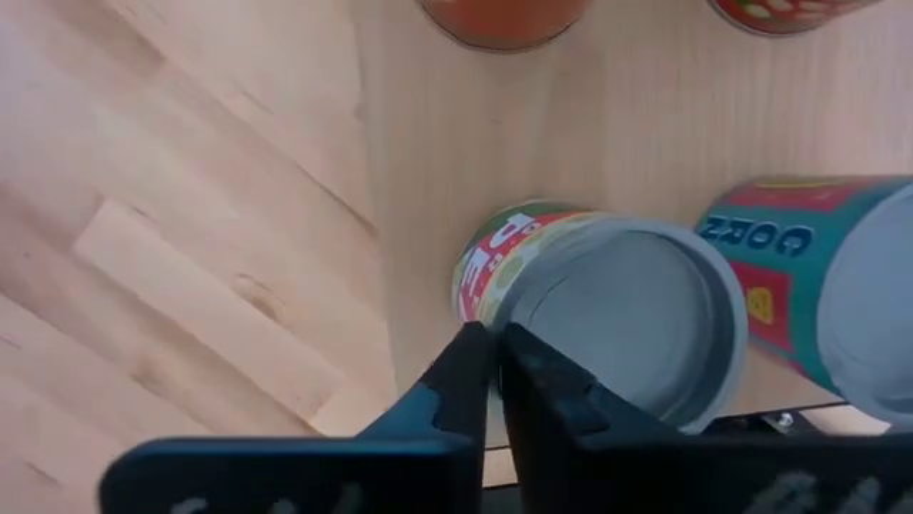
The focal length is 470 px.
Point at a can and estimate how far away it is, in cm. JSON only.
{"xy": [809, 234], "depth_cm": 12.4}
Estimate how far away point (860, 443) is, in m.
0.036
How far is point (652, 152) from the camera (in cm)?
15.9
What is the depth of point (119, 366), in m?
0.308
